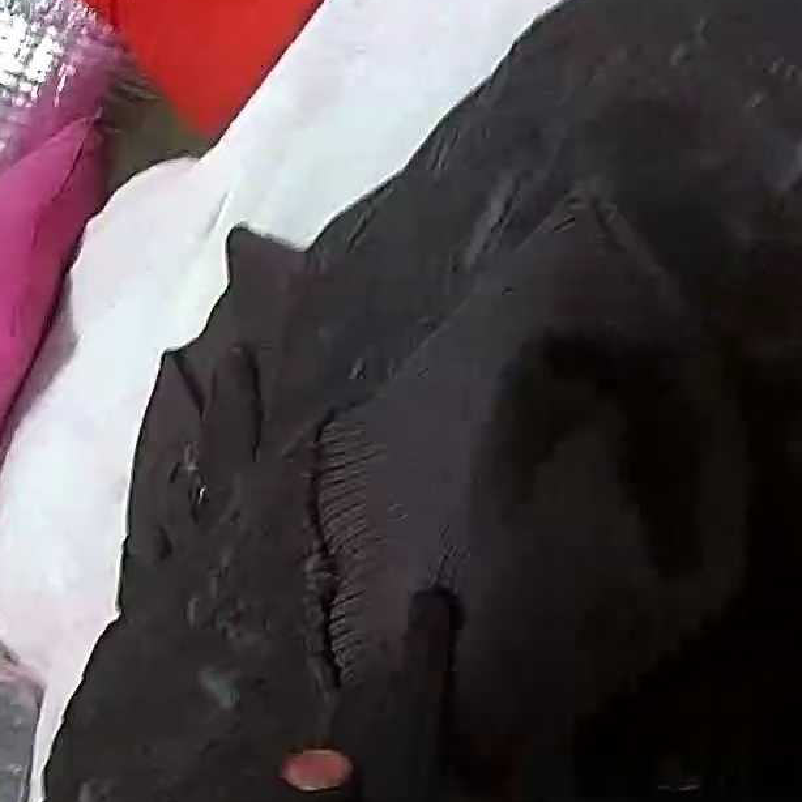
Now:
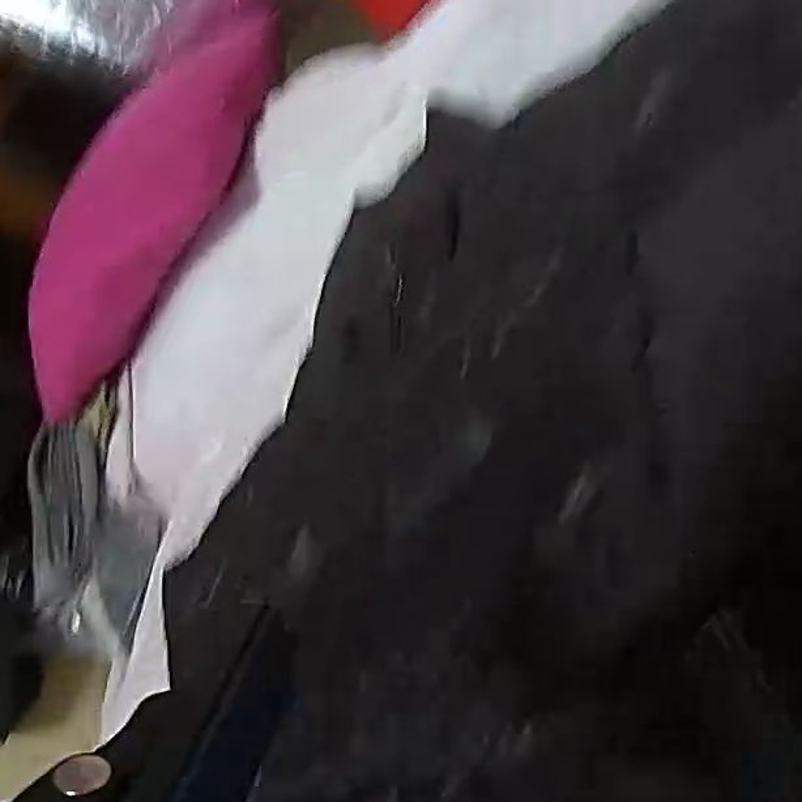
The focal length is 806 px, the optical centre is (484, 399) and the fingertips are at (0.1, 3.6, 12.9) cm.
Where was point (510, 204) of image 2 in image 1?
[319, 363]
